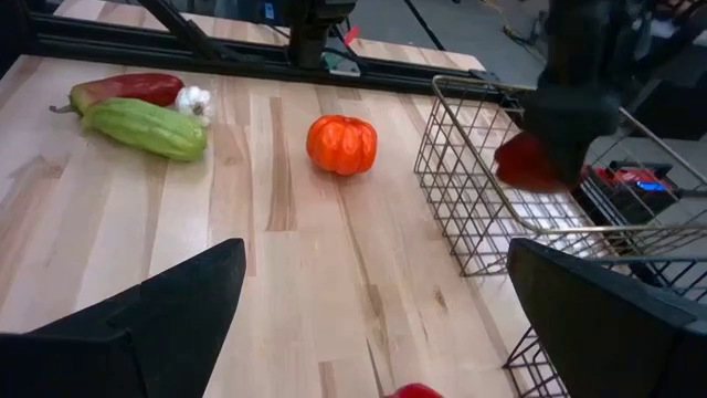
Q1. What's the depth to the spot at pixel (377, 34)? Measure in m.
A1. Around 2.808 m.

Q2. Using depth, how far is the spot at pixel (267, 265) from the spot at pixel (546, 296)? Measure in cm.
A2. About 27.3 cm apart.

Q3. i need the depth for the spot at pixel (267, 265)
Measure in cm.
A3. I'd estimate 32.9 cm.

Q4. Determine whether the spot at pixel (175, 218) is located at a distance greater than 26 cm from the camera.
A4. yes

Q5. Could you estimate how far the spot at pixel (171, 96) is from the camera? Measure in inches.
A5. Roughly 17.3 in.

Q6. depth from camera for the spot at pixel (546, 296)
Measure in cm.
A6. Roughly 9.0 cm.

